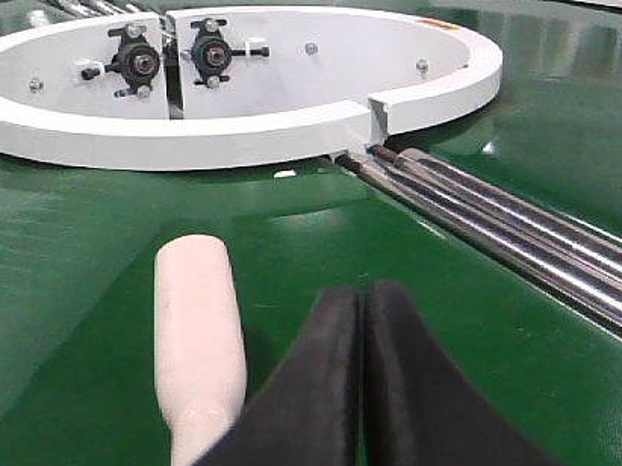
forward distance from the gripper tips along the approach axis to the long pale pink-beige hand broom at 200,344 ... 16.7 cm
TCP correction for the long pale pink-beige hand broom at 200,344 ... 6.6 cm left, 12.0 cm down
